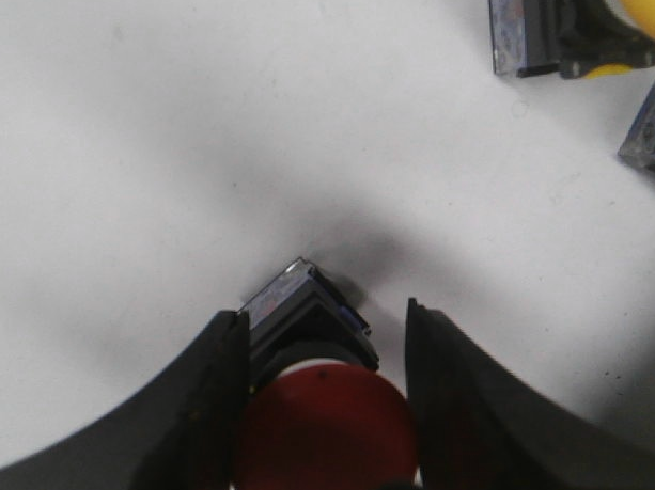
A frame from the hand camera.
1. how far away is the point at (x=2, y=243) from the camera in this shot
Approx. 17.0 centimetres
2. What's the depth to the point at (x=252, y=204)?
Approx. 17.1 centimetres
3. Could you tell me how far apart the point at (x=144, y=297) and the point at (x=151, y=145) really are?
Approx. 5.0 centimetres
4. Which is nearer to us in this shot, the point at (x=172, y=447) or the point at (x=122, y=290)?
The point at (x=172, y=447)
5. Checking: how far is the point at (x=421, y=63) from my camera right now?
Approx. 16.5 centimetres
